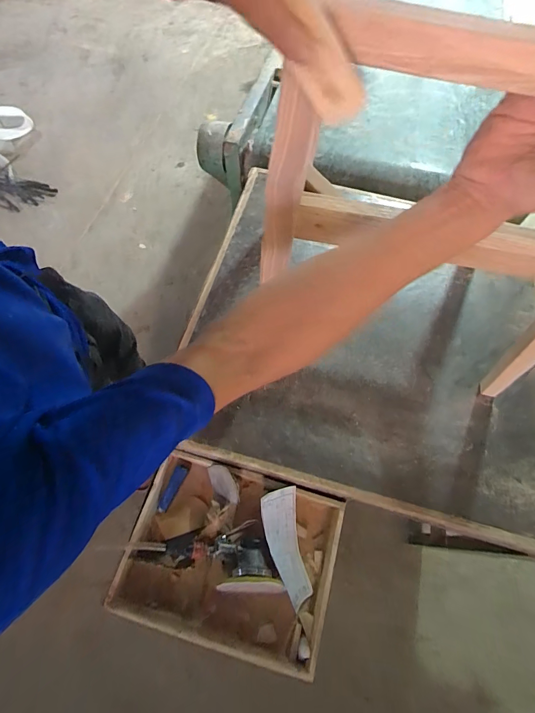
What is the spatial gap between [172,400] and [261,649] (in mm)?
584

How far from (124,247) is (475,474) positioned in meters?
1.716

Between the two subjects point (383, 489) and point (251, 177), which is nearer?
point (383, 489)

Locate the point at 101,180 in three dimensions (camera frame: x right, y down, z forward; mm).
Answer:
(-874, -932, 1911)

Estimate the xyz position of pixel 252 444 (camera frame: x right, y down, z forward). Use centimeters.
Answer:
(-3.0, 17.6, 72.5)

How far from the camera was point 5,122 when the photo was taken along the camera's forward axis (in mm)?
1909

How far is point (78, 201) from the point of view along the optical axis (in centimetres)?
185.7

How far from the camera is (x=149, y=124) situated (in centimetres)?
212.8

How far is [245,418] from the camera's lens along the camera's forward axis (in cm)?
74.9

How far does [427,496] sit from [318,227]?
54.4cm

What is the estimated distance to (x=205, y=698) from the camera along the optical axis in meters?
0.656

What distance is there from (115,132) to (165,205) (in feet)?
2.102

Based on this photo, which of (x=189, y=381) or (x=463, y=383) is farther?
(x=463, y=383)

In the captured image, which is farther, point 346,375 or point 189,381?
point 346,375

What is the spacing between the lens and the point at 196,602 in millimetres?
643

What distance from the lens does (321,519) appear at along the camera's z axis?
727 millimetres

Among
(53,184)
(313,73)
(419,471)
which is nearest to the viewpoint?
(313,73)

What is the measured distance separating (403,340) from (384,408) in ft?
0.588

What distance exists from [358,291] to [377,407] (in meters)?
0.506

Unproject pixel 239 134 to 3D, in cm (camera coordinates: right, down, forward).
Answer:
(-8.8, -69.3, 113.0)

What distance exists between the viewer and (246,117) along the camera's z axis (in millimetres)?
1153

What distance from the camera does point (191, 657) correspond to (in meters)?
0.792

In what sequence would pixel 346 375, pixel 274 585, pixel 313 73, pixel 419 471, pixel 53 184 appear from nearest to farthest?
pixel 313 73 < pixel 274 585 < pixel 419 471 < pixel 346 375 < pixel 53 184
